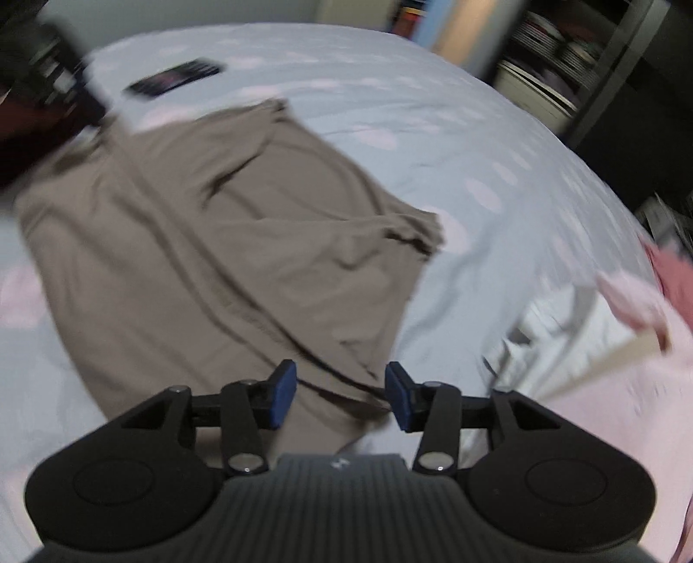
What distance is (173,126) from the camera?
0.302 metres

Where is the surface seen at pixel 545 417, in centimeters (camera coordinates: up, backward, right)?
(-3.2, -6.6, 5.1)

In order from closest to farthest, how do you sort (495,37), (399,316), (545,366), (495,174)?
(545,366) → (399,316) → (495,174) → (495,37)

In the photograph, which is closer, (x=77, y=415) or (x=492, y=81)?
(x=77, y=415)

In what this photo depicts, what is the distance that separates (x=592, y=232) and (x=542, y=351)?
22.04 inches

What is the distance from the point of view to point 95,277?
0.600ft

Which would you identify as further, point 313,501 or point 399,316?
point 399,316

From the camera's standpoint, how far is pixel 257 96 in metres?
0.408

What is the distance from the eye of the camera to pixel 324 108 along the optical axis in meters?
0.437

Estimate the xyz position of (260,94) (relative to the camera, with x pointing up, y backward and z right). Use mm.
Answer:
(296, -414, -125)

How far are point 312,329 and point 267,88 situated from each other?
42.0cm

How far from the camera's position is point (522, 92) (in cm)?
170.1

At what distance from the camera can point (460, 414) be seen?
3.06 inches

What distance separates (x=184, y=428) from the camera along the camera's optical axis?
0.229ft

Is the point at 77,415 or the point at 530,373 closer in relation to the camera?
the point at 77,415

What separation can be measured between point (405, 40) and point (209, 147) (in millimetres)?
1375

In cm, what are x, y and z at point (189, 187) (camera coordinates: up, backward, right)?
(9.4, -26.0, -14.0)

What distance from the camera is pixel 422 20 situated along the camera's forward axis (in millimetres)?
2483

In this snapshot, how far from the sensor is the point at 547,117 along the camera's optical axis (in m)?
1.663

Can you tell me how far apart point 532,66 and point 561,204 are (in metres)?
1.907

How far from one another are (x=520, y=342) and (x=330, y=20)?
218.3 cm

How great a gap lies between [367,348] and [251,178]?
0.651ft

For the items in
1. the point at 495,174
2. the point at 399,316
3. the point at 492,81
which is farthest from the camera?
the point at 492,81
